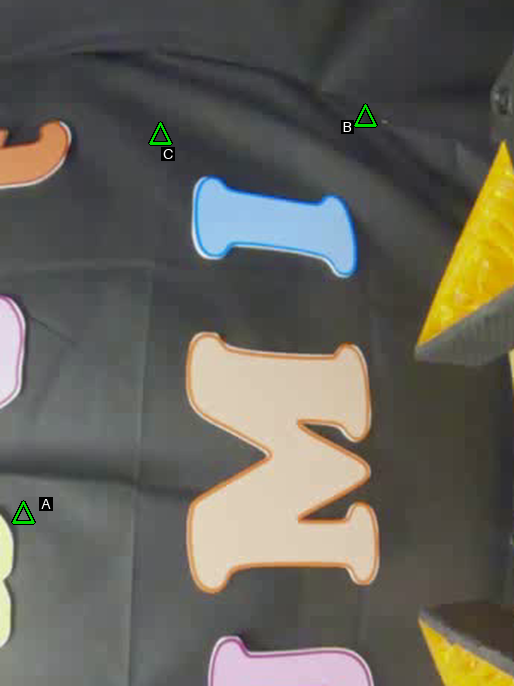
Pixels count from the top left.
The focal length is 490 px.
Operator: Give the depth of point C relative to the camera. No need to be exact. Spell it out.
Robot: eight hundred eighty-nine millimetres
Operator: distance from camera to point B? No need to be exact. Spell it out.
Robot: nine hundred ninety-nine millimetres
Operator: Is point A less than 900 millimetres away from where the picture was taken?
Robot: yes
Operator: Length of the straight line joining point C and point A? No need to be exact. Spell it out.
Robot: seven hundred thirty-seven millimetres
